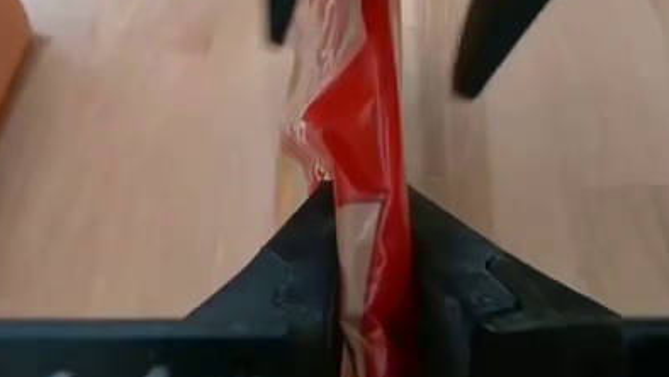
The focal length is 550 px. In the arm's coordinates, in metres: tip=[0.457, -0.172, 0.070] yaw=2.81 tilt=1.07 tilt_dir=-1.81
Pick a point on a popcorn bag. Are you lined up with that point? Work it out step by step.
Popcorn bag: at (359, 128)
Where the gripper would land if lowered straight down: (364, 211)
Error right in the image ≈ 0.002 m
Error up in the image ≈ -0.003 m
Image right, in the arm's axes = (cos(yaw), sin(yaw)) = (cos(2.81), sin(2.81)) = (-0.946, 0.326)
Image up, in the arm's axes = (-sin(yaw), cos(yaw)) = (-0.326, -0.946)
Move = error right · image right + error up · image up = 0.002 · (-0.946, 0.326) + (-0.003) · (-0.326, -0.946) = (-0.001, 0.003) m
Target = tip + move = (0.457, -0.172) + (-0.001, 0.003) = (0.456, -0.169) m
Length of the move = √((-0.001)² + 0.003²) = 0.003 m
Lined up (within 0.02 m)? 0.003 < 0.02, so yes
